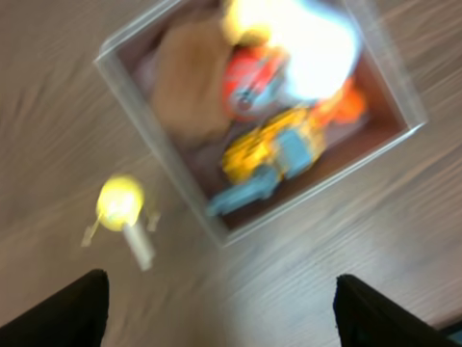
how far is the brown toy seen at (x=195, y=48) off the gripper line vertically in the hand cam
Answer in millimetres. 52 mm up
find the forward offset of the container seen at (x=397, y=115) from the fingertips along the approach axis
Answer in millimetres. 199 mm
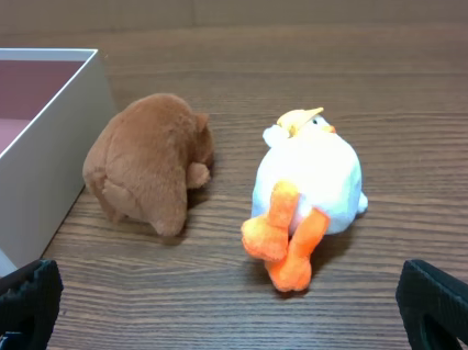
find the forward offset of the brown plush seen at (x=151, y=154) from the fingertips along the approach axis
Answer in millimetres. 157 mm
